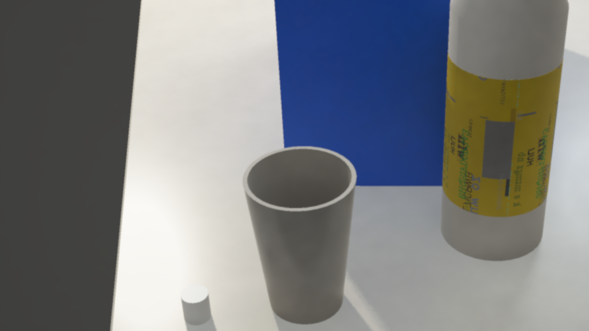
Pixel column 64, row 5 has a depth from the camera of 107.9in.
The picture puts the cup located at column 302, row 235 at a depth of 23.8in.
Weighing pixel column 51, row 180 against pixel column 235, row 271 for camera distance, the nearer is pixel column 235, row 271.
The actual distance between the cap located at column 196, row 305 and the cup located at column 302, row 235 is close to 3.9in.
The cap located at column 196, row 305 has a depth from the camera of 25.7in.
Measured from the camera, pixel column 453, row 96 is 25.8in away.
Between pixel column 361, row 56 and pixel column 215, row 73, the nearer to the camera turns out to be pixel column 361, row 56.
